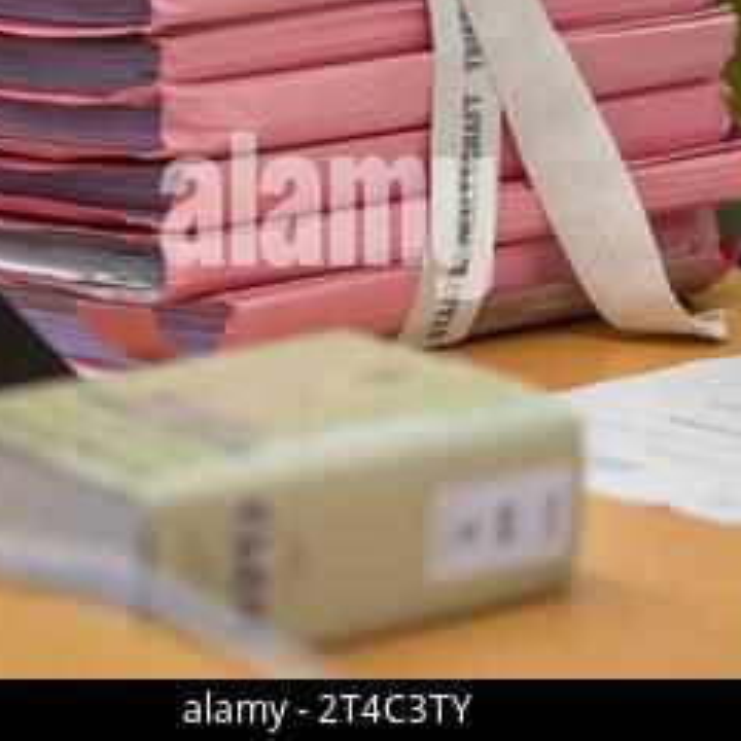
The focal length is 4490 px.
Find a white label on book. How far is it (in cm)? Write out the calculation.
Pixel: (501, 523)
Endpoints: (427, 551), (572, 495)
Apparent size = √((572 - 427)² + (551 - 495)²) = 155 px
True size ≈ 5.6 cm
Distance from the camera = focal length · true size / apparent size = 4490 · 5.6 / 155 = 162.2 cm
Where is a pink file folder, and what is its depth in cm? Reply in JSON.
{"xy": [236, 41], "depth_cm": 192.9}
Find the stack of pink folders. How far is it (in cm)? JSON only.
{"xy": [263, 115], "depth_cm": 193.7}
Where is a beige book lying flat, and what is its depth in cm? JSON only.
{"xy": [279, 483], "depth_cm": 153.3}
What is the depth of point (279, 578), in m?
1.550
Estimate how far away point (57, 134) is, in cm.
196.0
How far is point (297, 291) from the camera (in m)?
1.952
